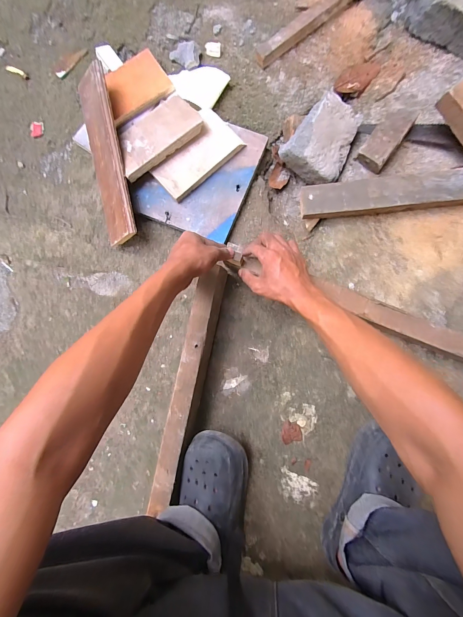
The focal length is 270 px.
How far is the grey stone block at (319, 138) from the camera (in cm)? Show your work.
Opposite edges: (352, 109), (296, 175)
Actual size ≈ 17.3 cm
Apparent size = sqrt((352 - 296)^2 + (175 - 109)^2) = 87 px
Distance from the camera = focal length * actual size / apparent size = 270 * 17.3 / 87 = 53.7 cm
